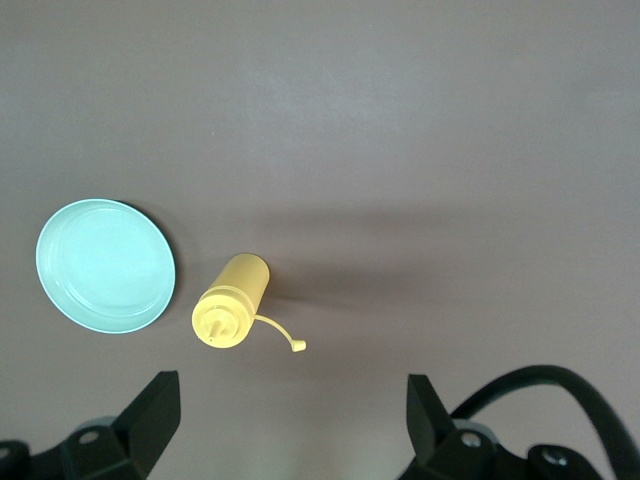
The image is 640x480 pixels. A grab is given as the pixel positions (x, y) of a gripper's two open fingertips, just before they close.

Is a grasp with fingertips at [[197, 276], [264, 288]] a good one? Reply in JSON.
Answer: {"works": false, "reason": "slips"}

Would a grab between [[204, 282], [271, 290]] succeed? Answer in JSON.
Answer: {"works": false, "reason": "slips"}

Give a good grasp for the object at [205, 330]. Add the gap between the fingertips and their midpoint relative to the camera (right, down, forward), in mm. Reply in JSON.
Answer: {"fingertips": [[186, 299], [260, 333]], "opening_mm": 87, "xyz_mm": [-106, 80, 414]}

